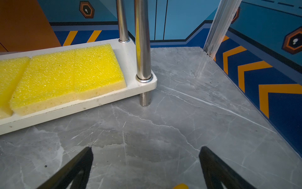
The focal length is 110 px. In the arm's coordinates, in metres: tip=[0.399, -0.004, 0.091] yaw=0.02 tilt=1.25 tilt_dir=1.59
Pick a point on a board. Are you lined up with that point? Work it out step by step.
Board: at (129, 65)
Spot straight below the gripper: (146, 171)
Error right in the picture ≈ -0.033 m
Error up in the picture ≈ 0.153 m
Picture right, in the arm's axes = (cos(yaw), sin(yaw)) = (cos(0.02), sin(0.02)) = (1.000, 0.020)
Picture up, in the arm's axes = (-sin(yaw), cos(yaw)) = (-0.020, 1.000)
Move = error right × picture right + error up × picture up = -0.033 × (1.000, 0.020) + 0.153 × (-0.020, 1.000) = (-0.036, 0.152) m
New position = tip + move = (0.399, -0.004) + (-0.036, 0.152) = (0.363, 0.148) m
Distance to move = √((-0.036)² + 0.152²) = 0.156 m
Lined up (within 0.02 m)? 0.156 ≥ 0.02, so no
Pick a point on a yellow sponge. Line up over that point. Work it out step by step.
Yellow sponge: at (68, 73)
Spot straight below the gripper: (146, 171)
Error right in the picture ≈ -0.115 m
Error up in the picture ≈ 0.099 m
Picture right, in the arm's axes = (cos(yaw), sin(yaw)) = (cos(0.02), sin(0.02)) = (1.000, 0.020)
Picture up, in the arm's axes = (-sin(yaw), cos(yaw)) = (-0.020, 1.000)
Move = error right × picture right + error up × picture up = -0.115 × (1.000, 0.020) + 0.099 × (-0.020, 1.000) = (-0.117, 0.097) m
New position = tip + move = (0.399, -0.004) + (-0.117, 0.097) = (0.282, 0.093) m
Distance to move = √((-0.117)² + 0.097²) = 0.152 m
Lined up already (within 0.02 m)? 0.152 ≥ 0.02, so no
